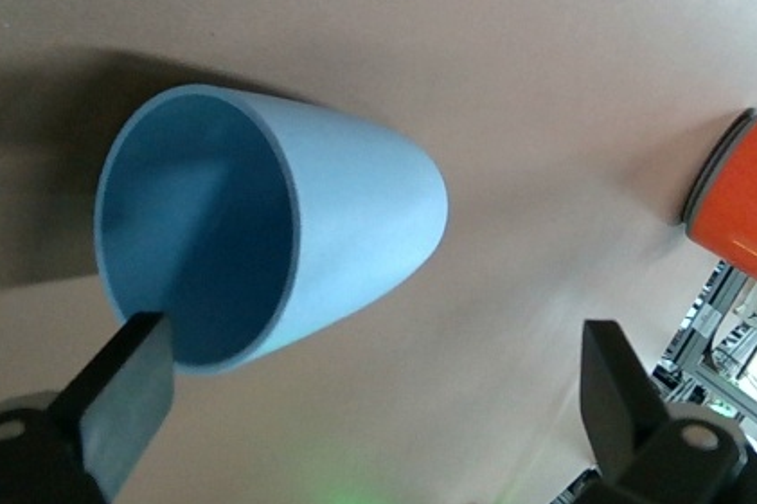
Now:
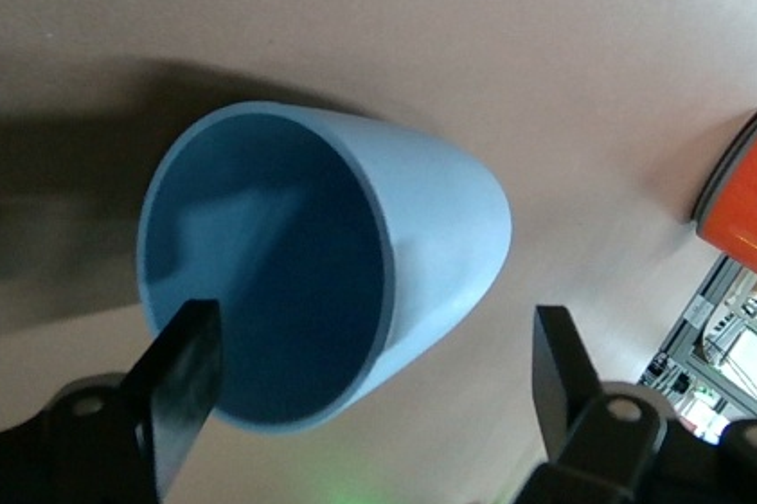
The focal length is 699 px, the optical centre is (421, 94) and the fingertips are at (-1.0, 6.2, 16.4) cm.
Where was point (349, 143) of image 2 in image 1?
[273, 124]
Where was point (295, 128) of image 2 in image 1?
[229, 109]
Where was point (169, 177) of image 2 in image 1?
[123, 153]
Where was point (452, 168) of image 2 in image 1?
[380, 151]
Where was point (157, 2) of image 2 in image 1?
out of view
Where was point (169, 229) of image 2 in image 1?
[120, 201]
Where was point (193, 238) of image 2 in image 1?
[143, 210]
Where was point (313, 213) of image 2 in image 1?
[245, 185]
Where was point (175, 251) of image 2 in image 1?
[126, 221]
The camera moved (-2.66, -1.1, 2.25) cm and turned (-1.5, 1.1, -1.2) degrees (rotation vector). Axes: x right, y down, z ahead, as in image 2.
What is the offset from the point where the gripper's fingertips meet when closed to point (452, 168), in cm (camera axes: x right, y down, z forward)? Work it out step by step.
In image 1: (380, 151)
Lens distortion: small
With the camera's turn undone = (380, 151) rotated by (1.5, -1.1, 1.2) degrees = (366, 132)
Disparity in x = 366 - 452 = -86 px
Pixels from centre = 366 - 421 = -55 px
Depth = (focal length * move right - pixels from centre * move ahead) / disparity = (699 * (-2.66) - (-55) * 2.25) / (-86) = (-1859.34 - (-123.75)) / (-86) = -1735.59 / (-86) = 20.2 cm
Right of the camera = (x - centre x) * depth / focal length = (452 - 421) * 20.2 / 699 = 0.9 cm
Down from the camera = (y - centre y) * depth / focal length = (168 - 94) * 20.2 / 699 = 2.1 cm
Offset = (right, down, depth) - fingertips = (0.9, 2.1, 20.2) - (-1.0, 6.2, 16.4) = (1.9, -4.1, 3.8) cm
Between the fingers? no
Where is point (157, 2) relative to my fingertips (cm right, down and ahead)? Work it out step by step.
In image 1: out of view, so can't triangulate
Estimated depth: about 15.6 cm
Right of the camera = (x - centre x) * depth / focal length = (157 - 421) * 15.6 / 699 = -5.9 cm
Down from the camera = (y - centre y) * depth / focal length = (2 - 94) * 15.6 / 699 = -2.1 cm
Offset = (right, down, depth) - fingertips = (-5.9, -2.1, 15.6) - (-1.0, 6.2, 16.4) = (-4.9, -8.3, -0.8) cm
Between the fingers? no
